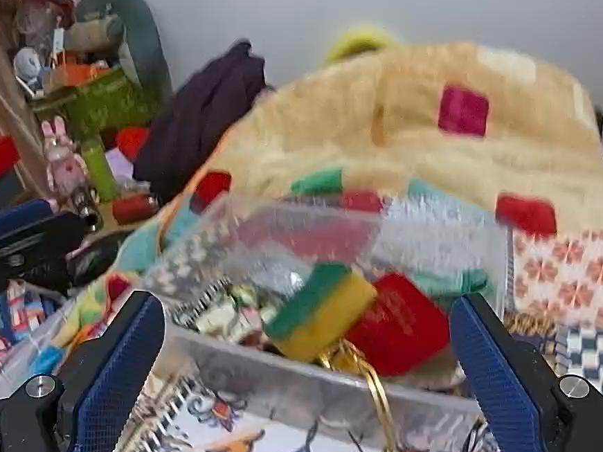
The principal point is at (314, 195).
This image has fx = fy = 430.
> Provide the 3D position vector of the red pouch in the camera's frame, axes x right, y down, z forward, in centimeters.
(6.1, 7.9, 24.7)
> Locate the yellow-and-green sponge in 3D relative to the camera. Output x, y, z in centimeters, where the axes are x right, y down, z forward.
(1.0, 7.0, 24.5)
